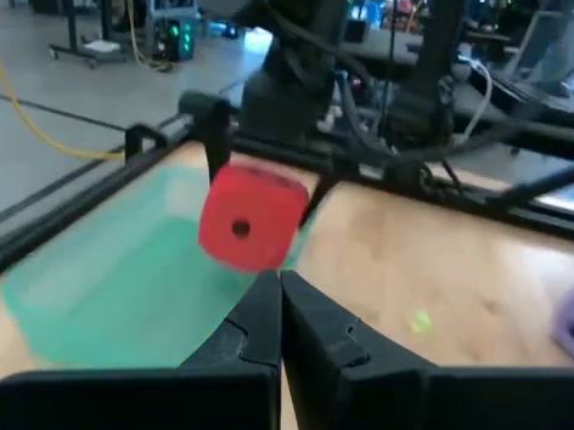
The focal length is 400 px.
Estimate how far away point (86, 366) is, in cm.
30.3
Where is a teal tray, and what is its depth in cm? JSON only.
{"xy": [121, 295], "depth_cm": 36.8}
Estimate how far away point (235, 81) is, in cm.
432.0
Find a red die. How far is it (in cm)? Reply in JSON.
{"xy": [255, 199], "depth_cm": 31.2}
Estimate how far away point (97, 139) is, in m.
2.786
